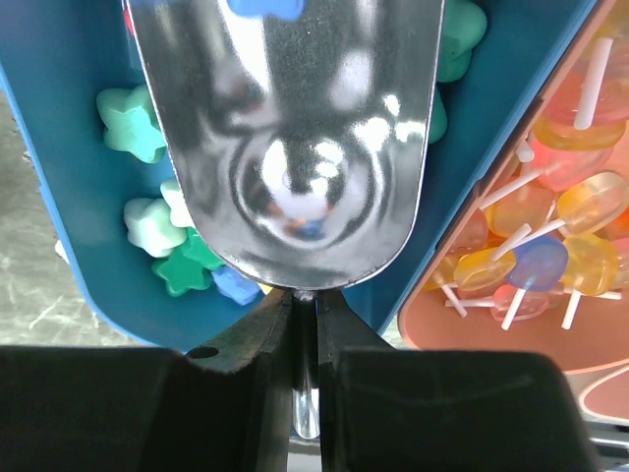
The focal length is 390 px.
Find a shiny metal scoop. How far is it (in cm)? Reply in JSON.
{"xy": [293, 122], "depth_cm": 7.9}
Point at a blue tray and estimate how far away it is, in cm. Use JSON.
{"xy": [69, 49], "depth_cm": 8.8}
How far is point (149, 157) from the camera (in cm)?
11.5
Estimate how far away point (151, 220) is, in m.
0.133
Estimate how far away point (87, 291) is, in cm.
12.2
